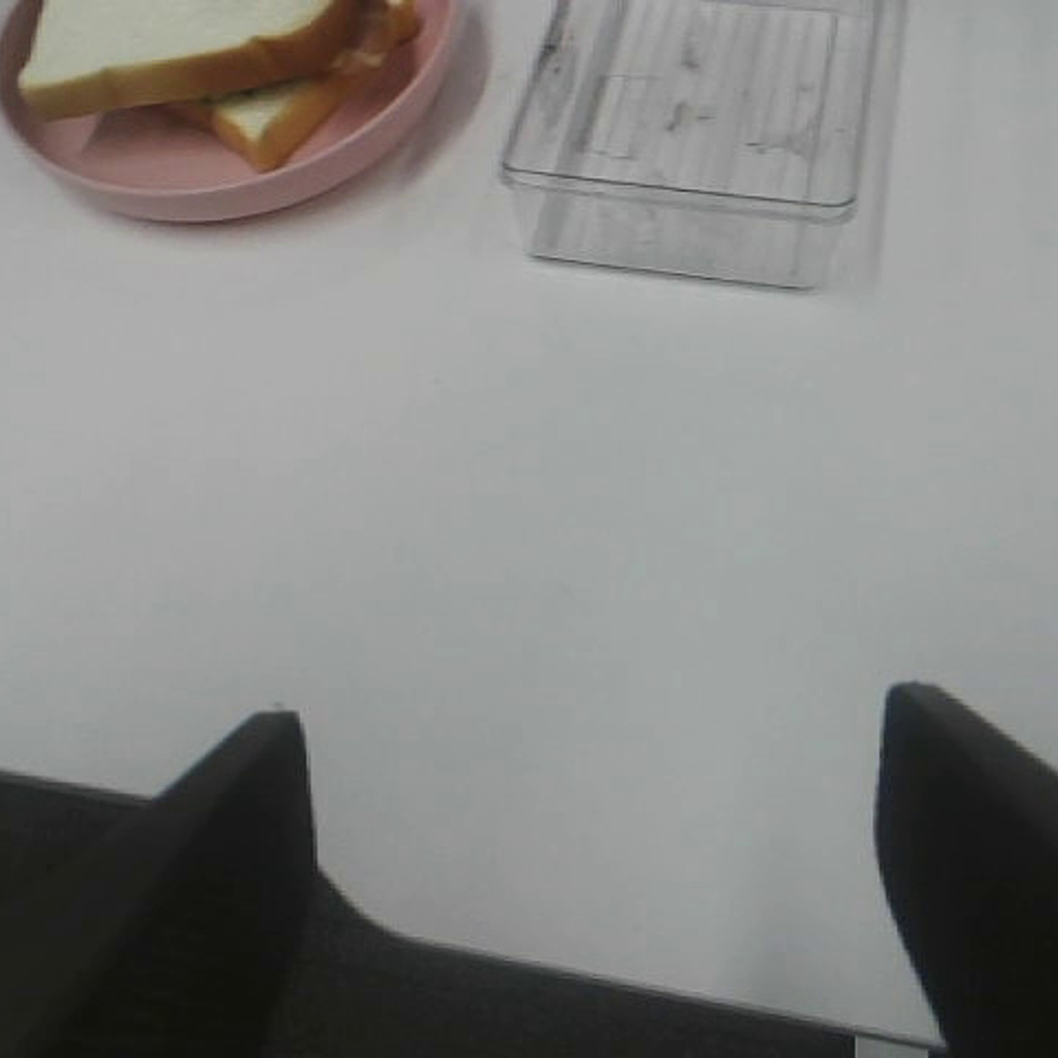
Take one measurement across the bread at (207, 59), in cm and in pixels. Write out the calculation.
Physical span ≈ 12.0 cm
Edge pixels: (29, 59), (333, 59)
Span in pixels = 333 − 29 = 304 px
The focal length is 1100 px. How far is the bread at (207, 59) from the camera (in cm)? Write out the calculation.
Depth = focal length × physical span / span in pixels = 1100 × 12.0 / 304 = 43.4 cm
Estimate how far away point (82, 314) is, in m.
0.442
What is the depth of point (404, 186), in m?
0.472
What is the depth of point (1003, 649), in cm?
35.4
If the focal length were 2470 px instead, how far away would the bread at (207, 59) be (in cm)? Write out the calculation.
Depth = focal length × physical span / span in pixels = 2470 × 12.0 / 304 = 97.5 cm
